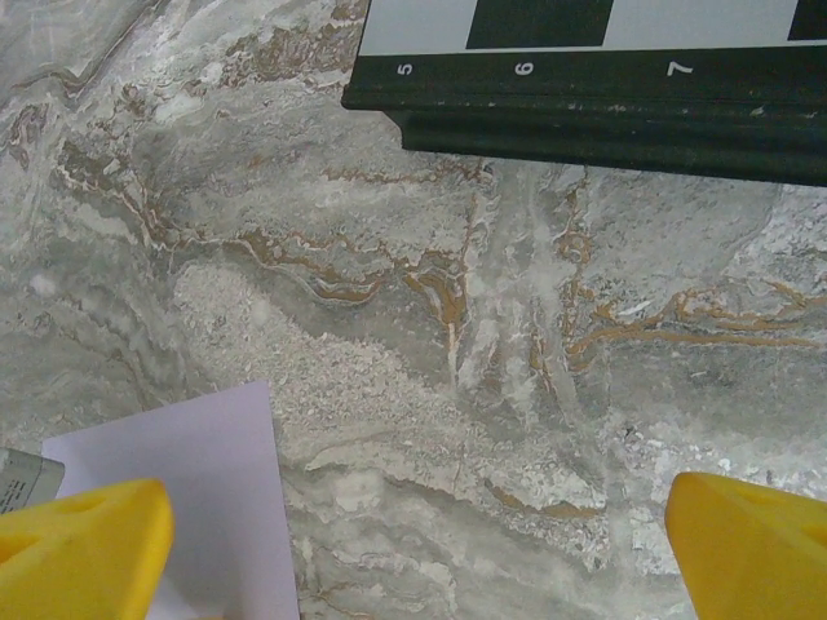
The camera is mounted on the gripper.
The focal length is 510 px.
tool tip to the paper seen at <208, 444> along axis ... 12 centimeters.
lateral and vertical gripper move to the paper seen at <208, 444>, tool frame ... 10 centimeters left, 9 centimeters down.
